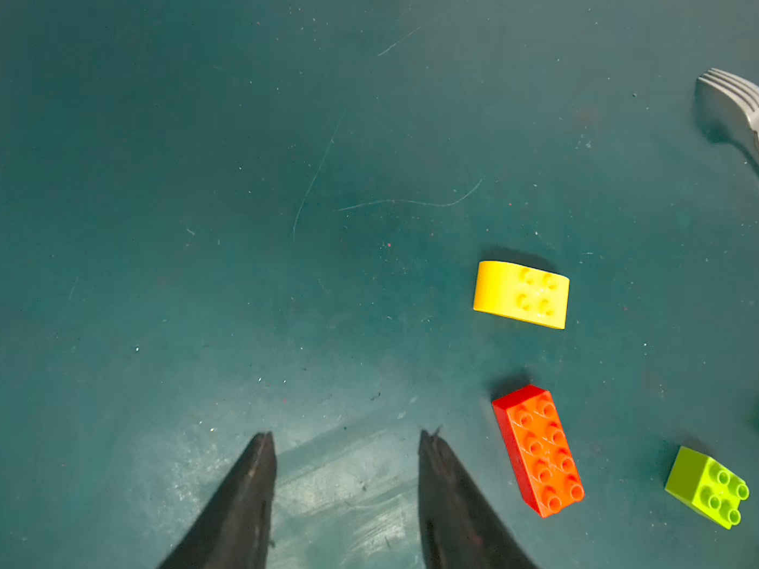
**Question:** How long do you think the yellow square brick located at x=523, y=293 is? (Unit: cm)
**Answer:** 5.8 cm

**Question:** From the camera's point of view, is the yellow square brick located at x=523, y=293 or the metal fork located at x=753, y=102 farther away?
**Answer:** the metal fork

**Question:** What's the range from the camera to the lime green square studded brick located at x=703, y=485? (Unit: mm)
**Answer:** 237 mm

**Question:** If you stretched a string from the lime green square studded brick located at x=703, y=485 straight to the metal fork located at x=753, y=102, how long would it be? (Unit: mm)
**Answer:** 267 mm

